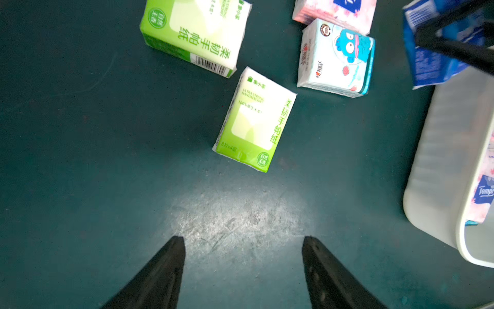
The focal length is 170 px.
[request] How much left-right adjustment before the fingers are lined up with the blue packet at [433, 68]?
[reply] Right: 16.0 centimetres.
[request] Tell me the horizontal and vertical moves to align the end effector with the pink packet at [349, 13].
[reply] Right: 9.5 centimetres, then up: 12.1 centimetres.
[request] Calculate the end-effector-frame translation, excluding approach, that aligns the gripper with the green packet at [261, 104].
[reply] Right: 1.4 centimetres, then up: 5.4 centimetres.
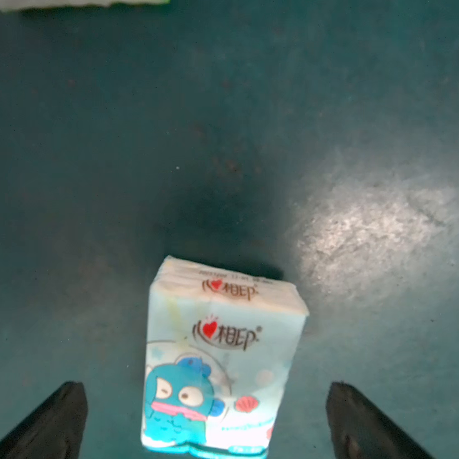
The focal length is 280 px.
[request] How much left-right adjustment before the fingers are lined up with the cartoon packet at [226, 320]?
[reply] Right: 0.6 centimetres.
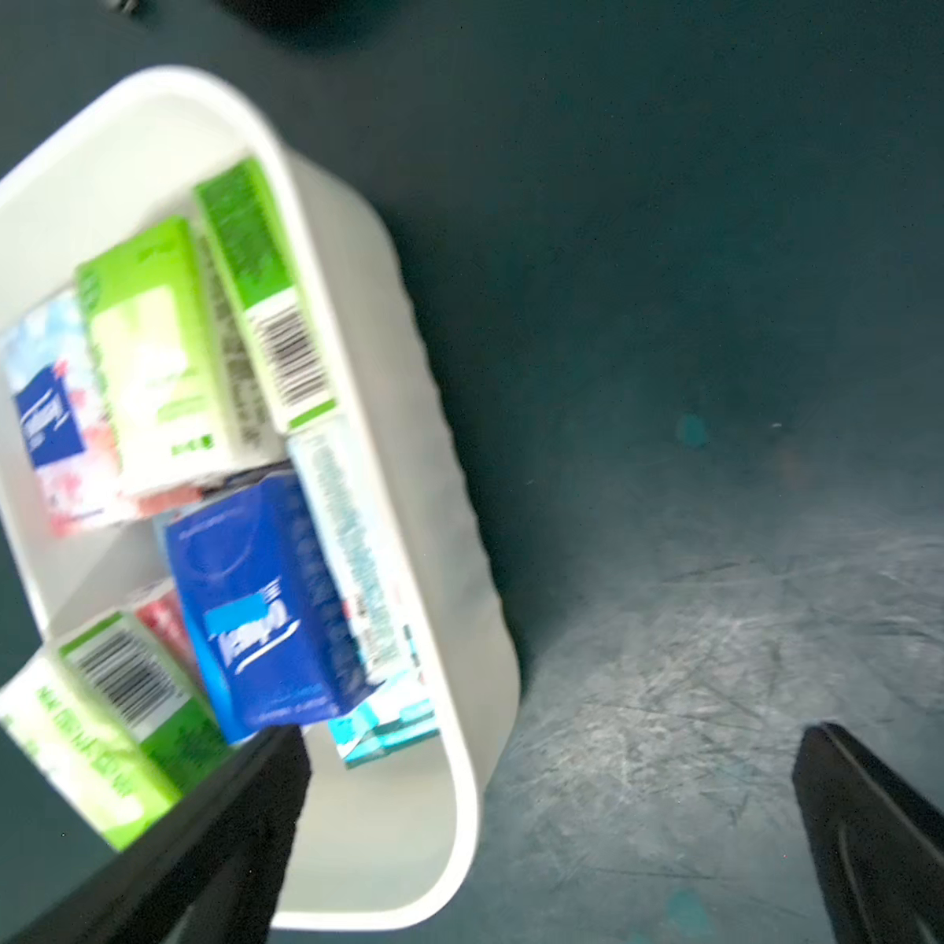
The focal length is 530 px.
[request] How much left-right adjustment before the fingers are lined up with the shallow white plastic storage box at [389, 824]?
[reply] Left: 5.4 centimetres.
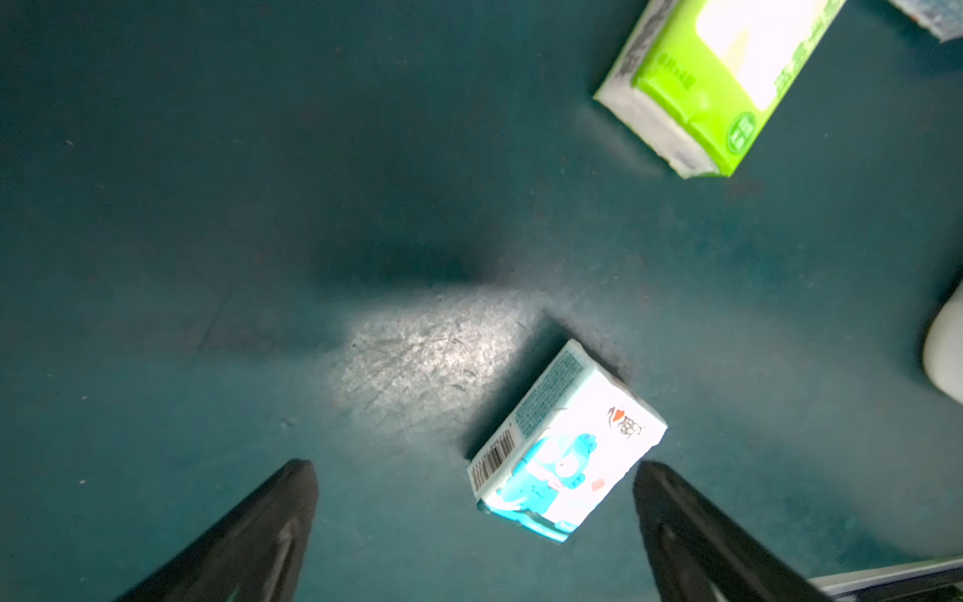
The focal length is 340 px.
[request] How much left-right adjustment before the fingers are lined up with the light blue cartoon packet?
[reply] Right: 4.0 centimetres.
